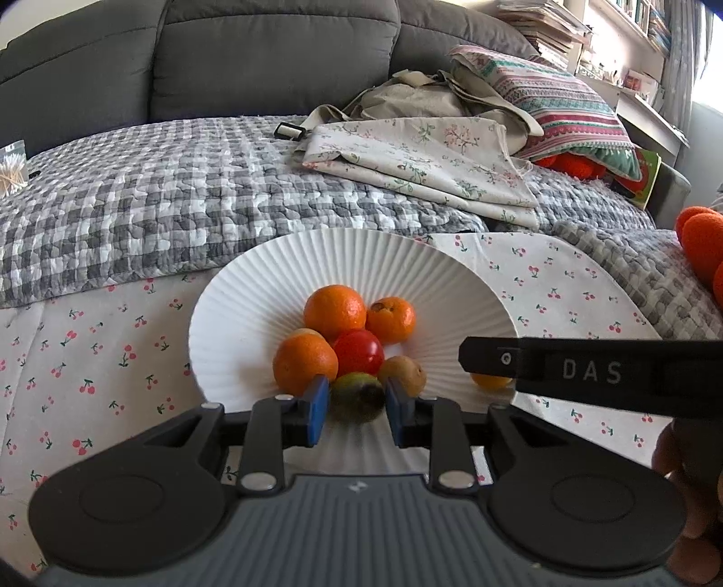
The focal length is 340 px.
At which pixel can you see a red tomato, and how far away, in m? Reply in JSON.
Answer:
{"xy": [358, 352], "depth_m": 0.198}

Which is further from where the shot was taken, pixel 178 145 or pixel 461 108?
pixel 461 108

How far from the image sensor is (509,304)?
29.5 centimetres

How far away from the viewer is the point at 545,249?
351 millimetres

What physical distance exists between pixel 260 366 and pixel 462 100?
2.033 feet

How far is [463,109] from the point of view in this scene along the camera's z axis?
20.95 inches

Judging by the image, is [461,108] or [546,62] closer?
[461,108]

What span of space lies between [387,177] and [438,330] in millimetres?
196

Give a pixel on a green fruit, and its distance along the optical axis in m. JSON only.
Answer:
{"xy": [357, 398], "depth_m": 0.141}

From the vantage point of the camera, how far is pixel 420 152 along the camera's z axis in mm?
456

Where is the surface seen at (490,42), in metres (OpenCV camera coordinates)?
(0.393, -0.769, 0.710)

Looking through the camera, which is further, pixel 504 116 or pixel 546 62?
pixel 546 62

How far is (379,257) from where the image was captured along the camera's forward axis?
28.3cm

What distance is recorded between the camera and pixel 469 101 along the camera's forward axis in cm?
53.5

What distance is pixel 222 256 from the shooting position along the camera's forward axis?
281 mm

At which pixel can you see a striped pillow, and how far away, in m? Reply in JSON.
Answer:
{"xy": [556, 100], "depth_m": 0.467}

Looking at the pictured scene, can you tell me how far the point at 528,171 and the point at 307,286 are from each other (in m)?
0.419

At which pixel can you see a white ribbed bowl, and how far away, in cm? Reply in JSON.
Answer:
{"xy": [253, 289], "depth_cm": 23.8}

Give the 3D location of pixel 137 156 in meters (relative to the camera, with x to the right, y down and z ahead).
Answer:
(-0.314, -0.210, 0.374)

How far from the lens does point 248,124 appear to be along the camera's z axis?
57.0 centimetres

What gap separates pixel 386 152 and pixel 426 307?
9.49 inches

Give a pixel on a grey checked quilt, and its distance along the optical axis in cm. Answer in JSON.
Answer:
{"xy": [181, 190], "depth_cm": 29.1}

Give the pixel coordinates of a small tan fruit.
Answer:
[403,373]
